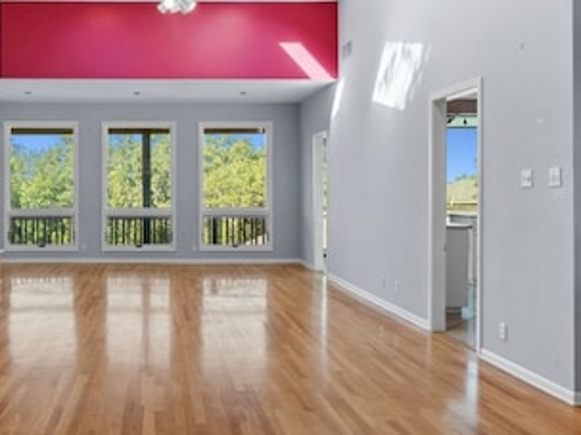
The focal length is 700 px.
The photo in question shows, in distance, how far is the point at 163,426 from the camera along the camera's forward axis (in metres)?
3.72

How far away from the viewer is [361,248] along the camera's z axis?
8714mm

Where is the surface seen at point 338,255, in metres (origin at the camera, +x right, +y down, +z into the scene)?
(0.61, 0.51, 9.75)

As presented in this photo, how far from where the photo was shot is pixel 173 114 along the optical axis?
1179 cm

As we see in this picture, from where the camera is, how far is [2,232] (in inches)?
447

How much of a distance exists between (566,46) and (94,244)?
28.9ft

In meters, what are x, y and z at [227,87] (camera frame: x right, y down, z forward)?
(-0.93, -1.89, 10.11)

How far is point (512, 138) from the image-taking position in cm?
519

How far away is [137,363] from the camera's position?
5045 mm

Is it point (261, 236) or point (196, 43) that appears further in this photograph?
point (261, 236)

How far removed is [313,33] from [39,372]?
6602 millimetres

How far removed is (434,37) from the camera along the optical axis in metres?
6.49

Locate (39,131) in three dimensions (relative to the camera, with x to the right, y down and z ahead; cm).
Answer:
(-429, -147, 1146)

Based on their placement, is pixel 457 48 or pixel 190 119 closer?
pixel 457 48

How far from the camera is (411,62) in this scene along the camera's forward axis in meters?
7.01

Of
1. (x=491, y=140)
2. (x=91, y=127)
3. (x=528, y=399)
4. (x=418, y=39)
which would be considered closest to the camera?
(x=528, y=399)

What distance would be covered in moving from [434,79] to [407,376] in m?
2.75

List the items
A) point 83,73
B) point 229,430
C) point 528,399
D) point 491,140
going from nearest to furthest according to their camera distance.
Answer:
point 229,430 < point 528,399 < point 491,140 < point 83,73

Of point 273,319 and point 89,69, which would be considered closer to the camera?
point 273,319

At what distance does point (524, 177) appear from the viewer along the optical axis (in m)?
5.05

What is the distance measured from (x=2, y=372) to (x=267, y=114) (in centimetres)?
818

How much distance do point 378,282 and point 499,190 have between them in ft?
9.55

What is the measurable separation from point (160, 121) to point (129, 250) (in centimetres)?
226
